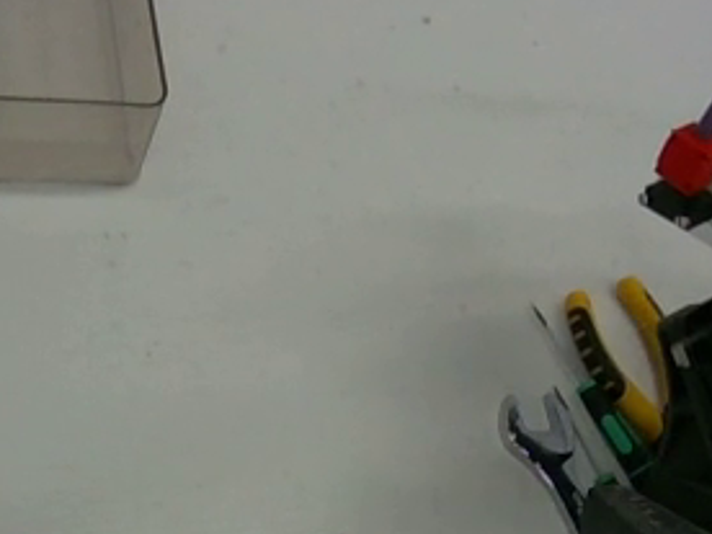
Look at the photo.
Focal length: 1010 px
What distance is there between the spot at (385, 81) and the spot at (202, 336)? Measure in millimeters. 187
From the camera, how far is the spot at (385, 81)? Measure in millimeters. 550
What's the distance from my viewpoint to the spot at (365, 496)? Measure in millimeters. 432
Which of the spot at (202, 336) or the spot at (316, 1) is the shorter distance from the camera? spot at (202, 336)
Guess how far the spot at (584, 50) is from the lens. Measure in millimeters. 621
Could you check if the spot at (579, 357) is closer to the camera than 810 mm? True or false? True
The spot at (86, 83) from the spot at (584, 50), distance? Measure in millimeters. 300
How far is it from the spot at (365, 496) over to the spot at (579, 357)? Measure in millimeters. 144
